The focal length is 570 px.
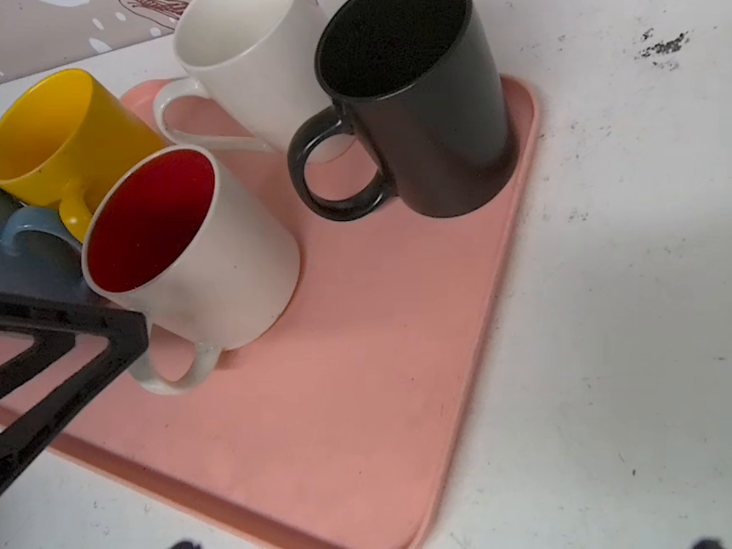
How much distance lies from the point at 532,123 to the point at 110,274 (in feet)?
0.799

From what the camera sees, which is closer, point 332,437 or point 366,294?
point 332,437

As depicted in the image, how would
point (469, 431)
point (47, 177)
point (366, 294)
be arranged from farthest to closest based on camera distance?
point (47, 177) > point (366, 294) > point (469, 431)

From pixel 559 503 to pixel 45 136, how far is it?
37.7cm

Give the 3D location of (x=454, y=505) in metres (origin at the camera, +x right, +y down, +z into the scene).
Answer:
(0.042, 0.097, 0.260)

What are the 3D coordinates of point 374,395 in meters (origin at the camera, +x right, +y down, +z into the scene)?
(0.007, 0.057, 0.299)

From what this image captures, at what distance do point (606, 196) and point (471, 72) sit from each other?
0.322 ft

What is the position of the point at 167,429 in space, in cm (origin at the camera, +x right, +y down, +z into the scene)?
(-11.0, 8.2, 35.4)

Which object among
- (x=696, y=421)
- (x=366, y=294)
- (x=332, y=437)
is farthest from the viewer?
(x=366, y=294)

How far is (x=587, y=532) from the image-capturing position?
0.230m

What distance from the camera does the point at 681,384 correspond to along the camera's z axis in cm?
23.4

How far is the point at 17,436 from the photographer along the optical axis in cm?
20.6

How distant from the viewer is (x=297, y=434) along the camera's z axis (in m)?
0.311

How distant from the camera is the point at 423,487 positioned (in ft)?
0.879

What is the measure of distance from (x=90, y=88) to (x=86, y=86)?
0.082ft

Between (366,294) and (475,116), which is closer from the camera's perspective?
(475,116)

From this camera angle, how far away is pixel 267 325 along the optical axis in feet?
1.130

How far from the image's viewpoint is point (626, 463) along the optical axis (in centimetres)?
23.3

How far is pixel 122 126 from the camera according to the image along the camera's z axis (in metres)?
0.373

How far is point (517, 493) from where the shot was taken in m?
0.249

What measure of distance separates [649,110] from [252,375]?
0.264 meters

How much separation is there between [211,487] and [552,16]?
0.335m

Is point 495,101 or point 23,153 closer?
point 495,101
